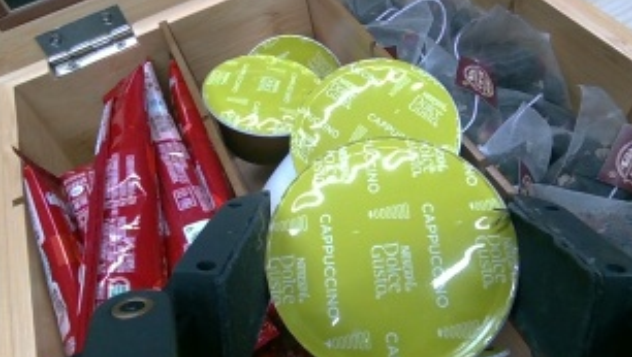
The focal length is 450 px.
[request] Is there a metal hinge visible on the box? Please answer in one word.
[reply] Yes
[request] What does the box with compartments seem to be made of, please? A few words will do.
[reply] Light-coloured wood
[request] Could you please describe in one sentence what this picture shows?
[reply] A black gripper is holding a yellow-green capsule above a divided box containing more capsules, red packets and mesh tea bags.
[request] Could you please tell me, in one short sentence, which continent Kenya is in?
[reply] Kenya is in Africa.
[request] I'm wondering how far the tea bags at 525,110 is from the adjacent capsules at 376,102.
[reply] 5.4 cm
